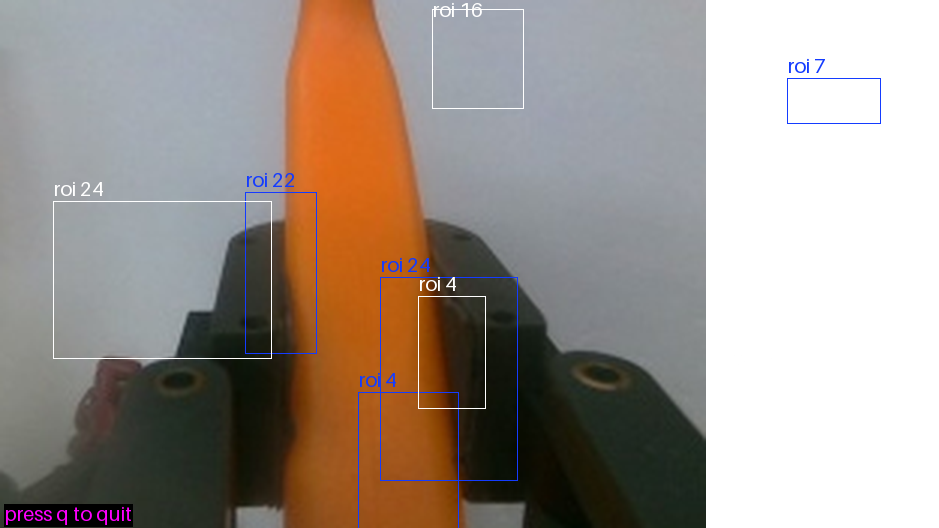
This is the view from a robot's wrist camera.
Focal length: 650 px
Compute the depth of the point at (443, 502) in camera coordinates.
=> 76 mm
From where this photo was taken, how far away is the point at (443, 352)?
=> 87 mm
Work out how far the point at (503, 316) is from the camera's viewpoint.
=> 80 mm
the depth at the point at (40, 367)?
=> 215 mm
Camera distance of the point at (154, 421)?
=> 64 mm
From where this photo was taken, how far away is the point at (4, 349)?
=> 221 mm
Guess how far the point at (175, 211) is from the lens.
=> 251 mm
